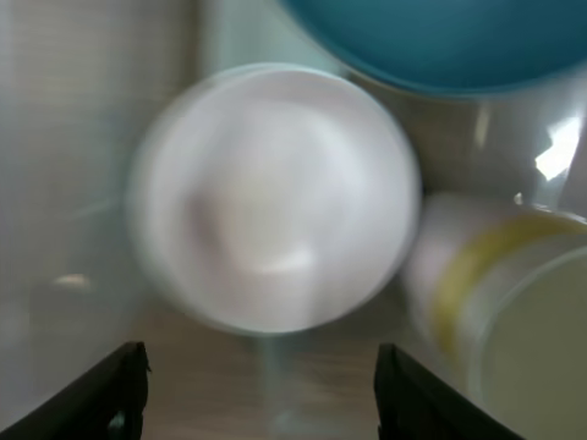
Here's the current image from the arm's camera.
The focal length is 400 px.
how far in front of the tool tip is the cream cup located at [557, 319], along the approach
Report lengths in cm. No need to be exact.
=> ~2 centimetres.
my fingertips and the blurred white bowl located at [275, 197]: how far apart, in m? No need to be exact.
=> ~0.12 metres.
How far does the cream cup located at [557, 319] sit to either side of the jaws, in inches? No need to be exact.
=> Right by 3 inches.
